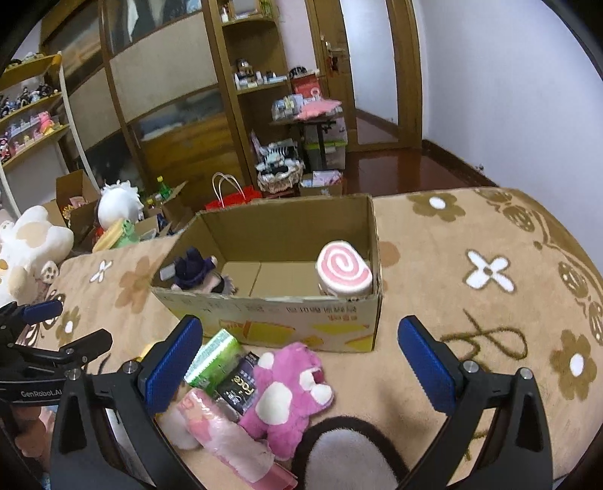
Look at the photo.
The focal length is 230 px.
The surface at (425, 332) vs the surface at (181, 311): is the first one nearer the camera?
yes

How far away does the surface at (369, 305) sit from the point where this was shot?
16.5 cm

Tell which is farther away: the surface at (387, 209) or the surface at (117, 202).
the surface at (117, 202)

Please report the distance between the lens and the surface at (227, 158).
129.4 cm

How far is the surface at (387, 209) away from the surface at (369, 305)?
29.0 cm

